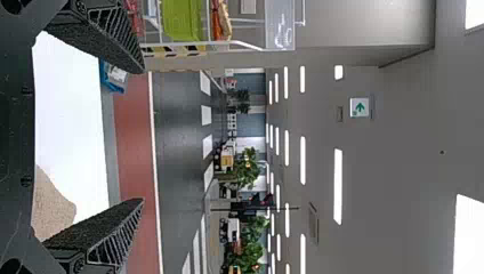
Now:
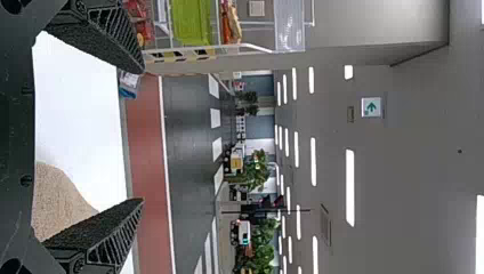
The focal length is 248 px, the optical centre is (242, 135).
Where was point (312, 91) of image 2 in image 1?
[302, 91]
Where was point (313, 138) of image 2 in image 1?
[303, 137]
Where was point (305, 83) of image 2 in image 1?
[296, 83]
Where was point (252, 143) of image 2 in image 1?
[243, 141]
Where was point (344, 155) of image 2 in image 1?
[332, 155]
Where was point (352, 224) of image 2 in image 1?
[339, 222]
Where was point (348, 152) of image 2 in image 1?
[337, 151]
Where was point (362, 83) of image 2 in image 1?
[351, 84]
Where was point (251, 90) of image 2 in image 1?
[243, 88]
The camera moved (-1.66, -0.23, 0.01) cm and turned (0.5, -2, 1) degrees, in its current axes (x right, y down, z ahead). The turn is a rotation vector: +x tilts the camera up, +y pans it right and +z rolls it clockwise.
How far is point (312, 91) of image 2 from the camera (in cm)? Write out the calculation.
Same point in image 1: (302, 91)
Lens distortion: small
With the camera's turn undone = (302, 91) rotated by (-0.5, 2, -1) degrees = (310, 92)
Parallax in x = 310 − 312 = -2 px, too small to triangulate
Depth by eye ≈ 643.2 cm
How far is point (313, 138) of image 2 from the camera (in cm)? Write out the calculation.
Same point in image 1: (303, 137)
Lens distortion: small
With the camera's turn undone = (303, 137) rotated by (-0.5, 2, -1) degrees = (312, 138)
Parallax in x = 312 − 313 = -1 px, too small to triangulate
Depth by eye ≈ 650.4 cm
